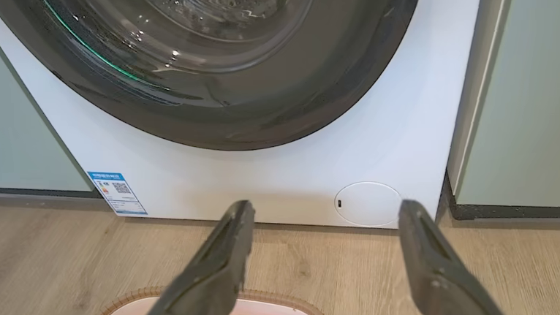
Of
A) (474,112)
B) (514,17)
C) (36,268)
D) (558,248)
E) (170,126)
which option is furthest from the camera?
(36,268)

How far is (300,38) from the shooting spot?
39.7cm

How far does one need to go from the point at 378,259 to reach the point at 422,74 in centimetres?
33.6

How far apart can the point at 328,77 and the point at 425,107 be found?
0.139 metres

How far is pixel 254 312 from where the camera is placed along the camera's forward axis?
44.6cm

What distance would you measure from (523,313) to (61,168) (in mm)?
808

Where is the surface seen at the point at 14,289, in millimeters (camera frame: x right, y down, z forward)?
(-476, 236, 689)

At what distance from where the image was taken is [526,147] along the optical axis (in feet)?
1.538

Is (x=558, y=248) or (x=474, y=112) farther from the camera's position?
(x=558, y=248)

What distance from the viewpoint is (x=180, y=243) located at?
70.1 centimetres

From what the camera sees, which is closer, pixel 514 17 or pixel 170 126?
pixel 514 17

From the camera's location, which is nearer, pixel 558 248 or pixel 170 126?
pixel 170 126

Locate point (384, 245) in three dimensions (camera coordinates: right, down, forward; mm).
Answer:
(183, 155, 624)

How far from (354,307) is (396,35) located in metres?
0.407

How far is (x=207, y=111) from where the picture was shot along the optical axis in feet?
1.580

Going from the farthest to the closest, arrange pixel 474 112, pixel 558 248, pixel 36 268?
pixel 36 268 > pixel 558 248 > pixel 474 112

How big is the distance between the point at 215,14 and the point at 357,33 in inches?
7.11

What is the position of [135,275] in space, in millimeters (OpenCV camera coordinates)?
(-252, 206, 665)

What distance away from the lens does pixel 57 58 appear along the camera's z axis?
47.5cm

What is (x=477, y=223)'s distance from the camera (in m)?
0.625

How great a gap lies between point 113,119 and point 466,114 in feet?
1.664

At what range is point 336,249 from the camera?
63.3 cm

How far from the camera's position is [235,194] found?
0.628 metres
